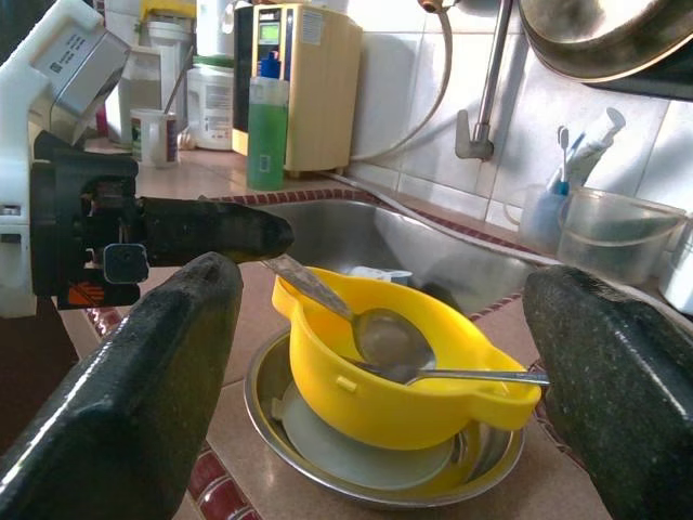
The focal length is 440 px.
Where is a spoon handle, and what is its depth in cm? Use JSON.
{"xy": [285, 265], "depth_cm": 23.5}
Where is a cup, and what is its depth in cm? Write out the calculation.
Pixel: (155, 140)
Endpoints: (154, 109), (154, 166)
Apparent size = 166 - 109 = 57 px
Real size ≈ 9.4 cm
Depth = focal length × real size / apparent size = 440 × 9.4 / 57 = 72.6 cm
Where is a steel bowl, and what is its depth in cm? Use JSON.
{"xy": [487, 452], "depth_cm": 20.5}
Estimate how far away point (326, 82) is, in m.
0.759
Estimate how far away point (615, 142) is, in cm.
54.6
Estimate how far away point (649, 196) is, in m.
0.529
